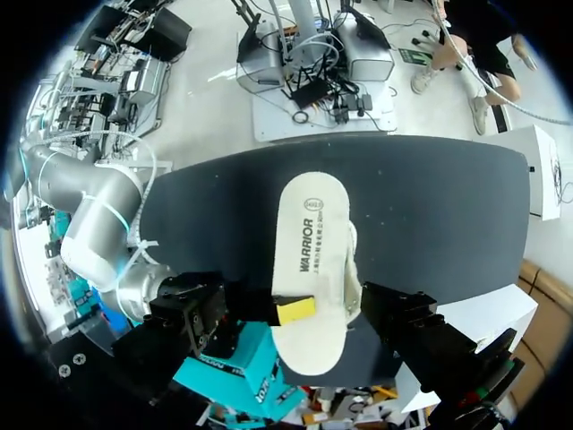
Answer this for the image: pixel (322, 304) closer to the camera than pixel (245, 257)? Return a boolean.
Answer:
true
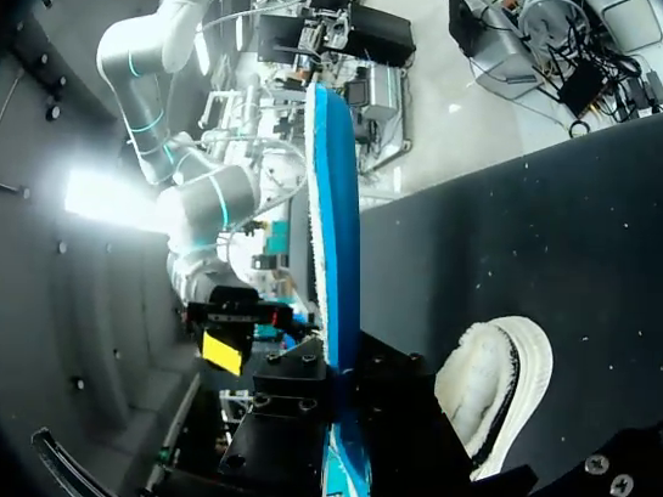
Answer this for the image: pixel (326, 178) closer to the camera than pixel (526, 328)? Return a boolean.
Answer:
true
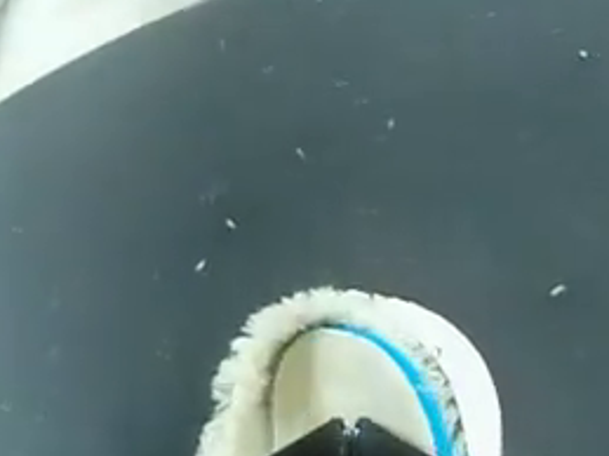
Answer this for the image: pixel (527, 433) closer to the camera than pixel (161, 142)? Return a boolean.
Answer:
true
